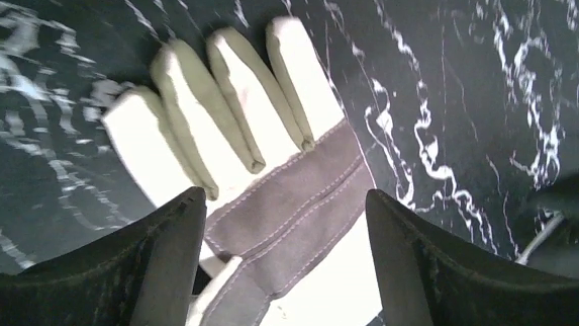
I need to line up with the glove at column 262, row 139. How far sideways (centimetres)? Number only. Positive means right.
-1.6
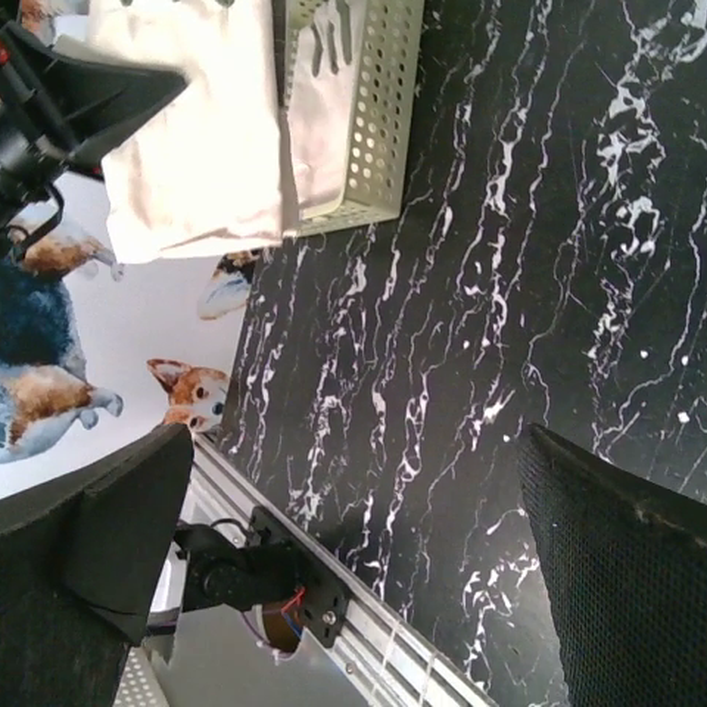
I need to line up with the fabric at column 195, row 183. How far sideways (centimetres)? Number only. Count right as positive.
-10.9
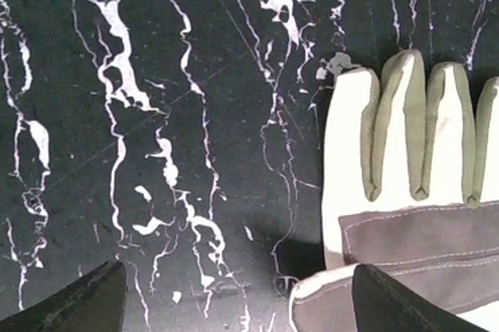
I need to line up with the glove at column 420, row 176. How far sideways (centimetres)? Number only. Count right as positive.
+11.4
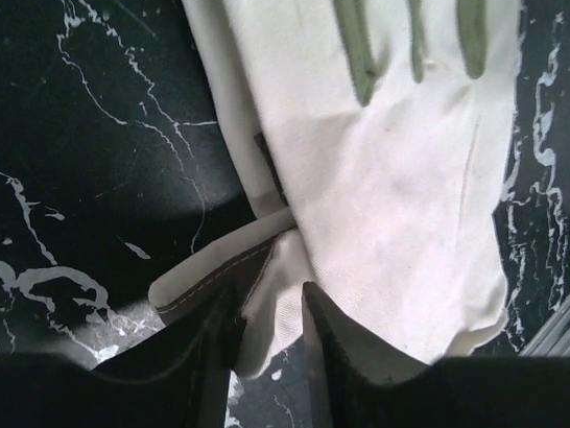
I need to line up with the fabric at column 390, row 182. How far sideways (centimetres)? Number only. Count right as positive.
+4.7
